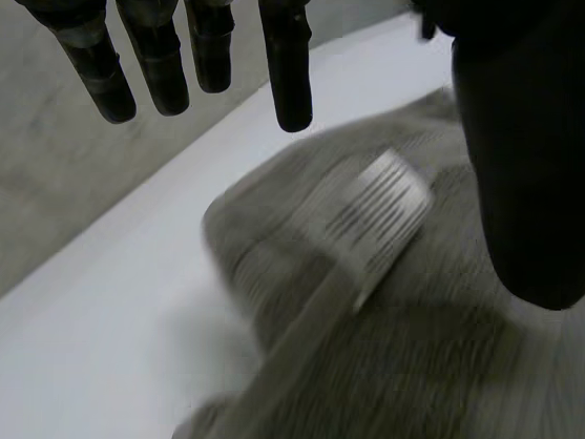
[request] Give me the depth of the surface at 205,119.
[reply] Approx. 28.9 inches.
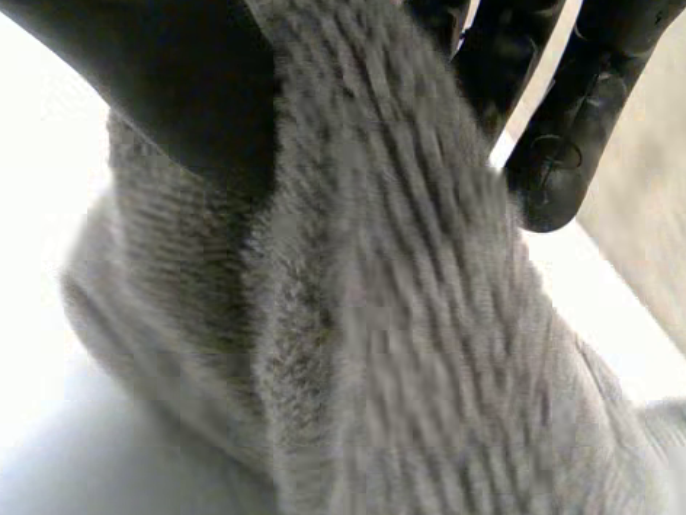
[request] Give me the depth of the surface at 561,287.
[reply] Approx. 21.2 inches.
